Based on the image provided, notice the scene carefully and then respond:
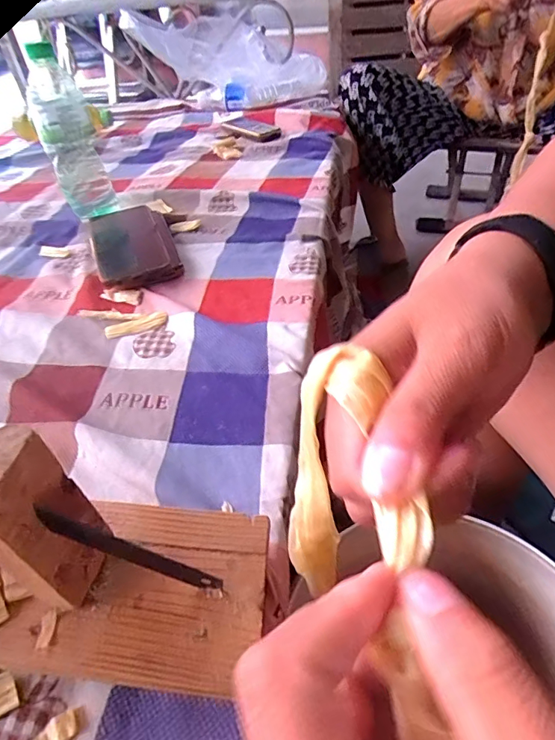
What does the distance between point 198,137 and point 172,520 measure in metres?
0.850

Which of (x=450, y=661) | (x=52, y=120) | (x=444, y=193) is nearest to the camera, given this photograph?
(x=450, y=661)

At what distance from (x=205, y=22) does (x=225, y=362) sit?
3.329 feet

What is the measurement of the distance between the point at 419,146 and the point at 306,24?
1534 millimetres

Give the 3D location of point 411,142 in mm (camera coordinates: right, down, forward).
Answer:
(317, -538, 1091)

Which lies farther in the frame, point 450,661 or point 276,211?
point 276,211

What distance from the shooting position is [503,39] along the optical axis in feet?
3.286

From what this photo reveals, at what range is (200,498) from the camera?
322mm

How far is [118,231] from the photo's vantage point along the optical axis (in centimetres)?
64.9

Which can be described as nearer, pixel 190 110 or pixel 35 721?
pixel 35 721

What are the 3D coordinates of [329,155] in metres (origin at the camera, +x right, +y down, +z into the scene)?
(0.089, -0.363, 0.784)

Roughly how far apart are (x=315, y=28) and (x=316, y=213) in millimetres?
2174

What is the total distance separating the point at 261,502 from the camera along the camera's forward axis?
1.026 ft

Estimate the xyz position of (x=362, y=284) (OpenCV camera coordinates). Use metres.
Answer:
(0.209, -0.211, 1.140)

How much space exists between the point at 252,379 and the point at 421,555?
0.278 meters

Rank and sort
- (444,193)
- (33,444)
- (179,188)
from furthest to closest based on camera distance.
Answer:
(444,193) → (179,188) → (33,444)

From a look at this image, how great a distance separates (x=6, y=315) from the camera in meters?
0.490

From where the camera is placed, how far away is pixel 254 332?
0.447 m

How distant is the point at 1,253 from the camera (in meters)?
0.610

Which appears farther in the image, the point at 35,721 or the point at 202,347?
the point at 202,347

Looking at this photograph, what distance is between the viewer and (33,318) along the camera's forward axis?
492 mm

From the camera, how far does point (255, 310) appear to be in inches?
18.74

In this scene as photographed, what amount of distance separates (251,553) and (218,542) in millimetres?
20
